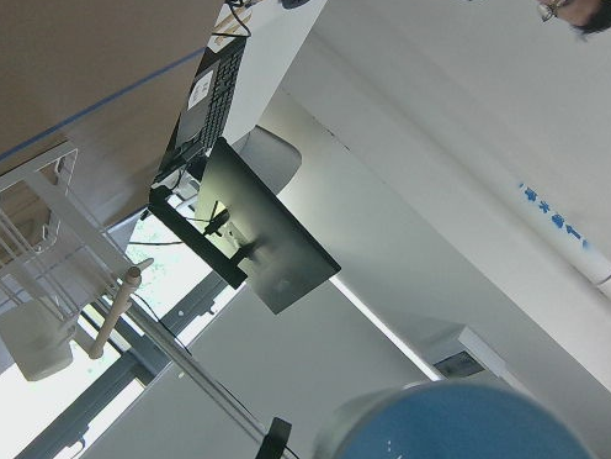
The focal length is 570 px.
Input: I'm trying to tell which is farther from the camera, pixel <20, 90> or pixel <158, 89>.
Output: Probably pixel <158, 89>.
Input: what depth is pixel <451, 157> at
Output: Somewhere near 254 cm.
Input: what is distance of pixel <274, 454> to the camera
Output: It's about 18 cm away.
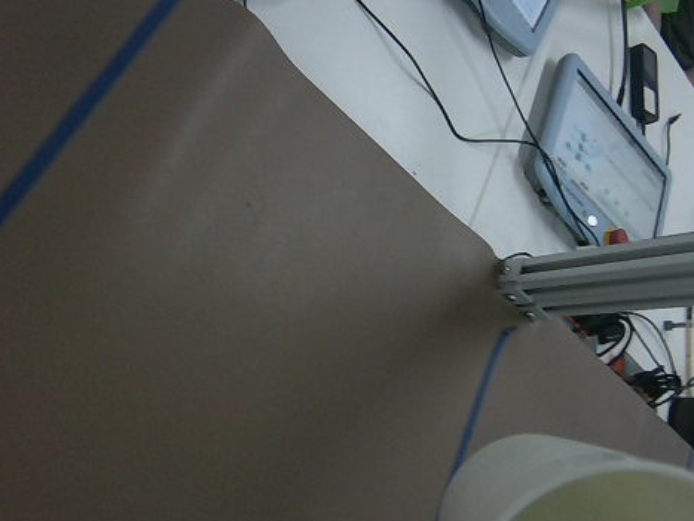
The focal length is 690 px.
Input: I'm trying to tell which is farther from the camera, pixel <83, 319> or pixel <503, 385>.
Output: Probably pixel <503, 385>.
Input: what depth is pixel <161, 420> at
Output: Somewhere near 42 cm.
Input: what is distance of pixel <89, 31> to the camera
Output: It's about 42 cm away.
